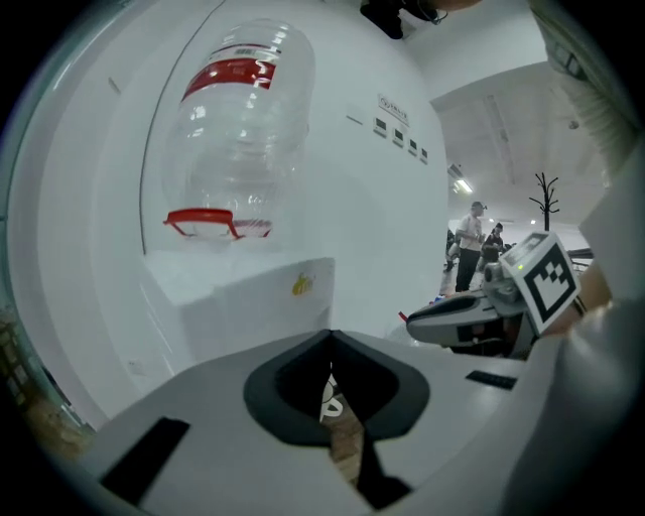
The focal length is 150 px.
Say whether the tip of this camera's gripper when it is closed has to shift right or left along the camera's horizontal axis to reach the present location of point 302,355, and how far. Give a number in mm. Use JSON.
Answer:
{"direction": "left", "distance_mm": 20}

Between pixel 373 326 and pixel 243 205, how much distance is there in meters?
0.769

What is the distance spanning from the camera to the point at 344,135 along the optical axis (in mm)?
524

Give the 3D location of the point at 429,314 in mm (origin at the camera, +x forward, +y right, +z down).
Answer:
(169, 138, 75)

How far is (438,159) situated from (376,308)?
3.812ft

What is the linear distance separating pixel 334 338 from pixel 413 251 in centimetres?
86.8

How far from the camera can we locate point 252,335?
121mm

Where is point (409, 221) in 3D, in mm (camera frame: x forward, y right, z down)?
(751, 465, -198)

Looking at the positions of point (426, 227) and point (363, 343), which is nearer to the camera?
point (363, 343)

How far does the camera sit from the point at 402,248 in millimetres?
749

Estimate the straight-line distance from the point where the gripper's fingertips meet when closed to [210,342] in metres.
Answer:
0.092

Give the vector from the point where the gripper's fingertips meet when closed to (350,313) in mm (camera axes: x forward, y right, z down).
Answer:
(534, 108, 196)

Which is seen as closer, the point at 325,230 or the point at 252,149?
the point at 252,149

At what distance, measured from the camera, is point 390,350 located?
0.073 m

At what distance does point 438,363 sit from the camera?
0.050 m

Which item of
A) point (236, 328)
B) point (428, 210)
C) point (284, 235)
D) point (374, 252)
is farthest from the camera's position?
point (428, 210)

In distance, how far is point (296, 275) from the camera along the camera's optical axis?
0.601 ft

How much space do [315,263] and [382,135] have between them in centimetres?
78.1

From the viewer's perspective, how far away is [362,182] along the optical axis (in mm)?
591

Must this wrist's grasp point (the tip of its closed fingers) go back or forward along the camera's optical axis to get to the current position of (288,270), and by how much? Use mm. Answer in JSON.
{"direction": "forward", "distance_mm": 57}

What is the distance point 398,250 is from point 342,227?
0.361 meters

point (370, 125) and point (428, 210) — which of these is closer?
point (370, 125)

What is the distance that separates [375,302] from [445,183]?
1.075 meters

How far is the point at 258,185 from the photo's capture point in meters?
0.355

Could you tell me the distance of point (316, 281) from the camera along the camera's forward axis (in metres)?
0.241

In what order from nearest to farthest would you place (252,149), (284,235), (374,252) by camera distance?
1. (252,149)
2. (284,235)
3. (374,252)

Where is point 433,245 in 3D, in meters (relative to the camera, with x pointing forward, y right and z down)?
(0.902, 0.748, -0.083)
